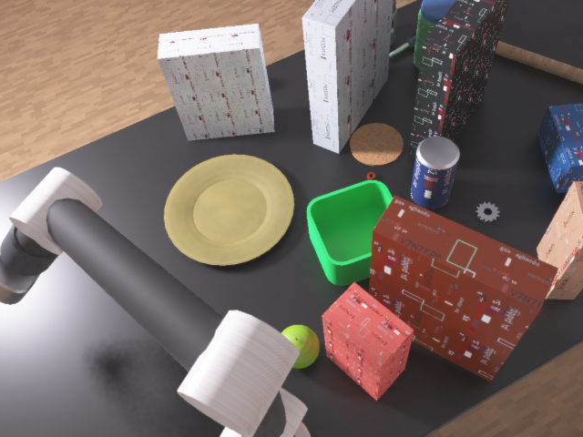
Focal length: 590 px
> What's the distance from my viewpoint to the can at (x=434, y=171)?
~91.7 centimetres
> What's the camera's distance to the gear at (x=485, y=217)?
~98.2 centimetres
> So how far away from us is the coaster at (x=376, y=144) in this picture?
~108.9 centimetres
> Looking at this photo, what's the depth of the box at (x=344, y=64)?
~93.3 centimetres
